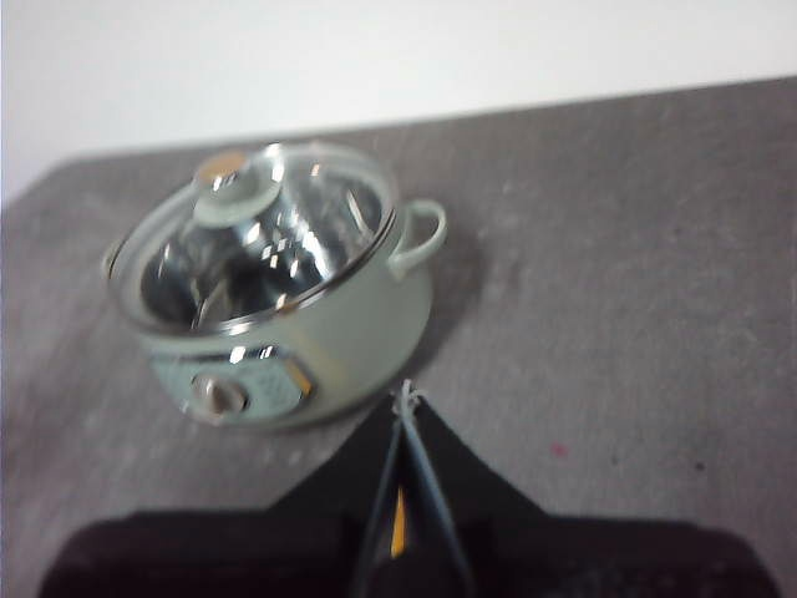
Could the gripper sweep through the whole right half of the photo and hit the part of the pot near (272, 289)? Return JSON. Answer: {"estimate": "no"}
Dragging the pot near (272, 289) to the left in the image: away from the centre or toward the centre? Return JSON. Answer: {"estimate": "away from the centre"}
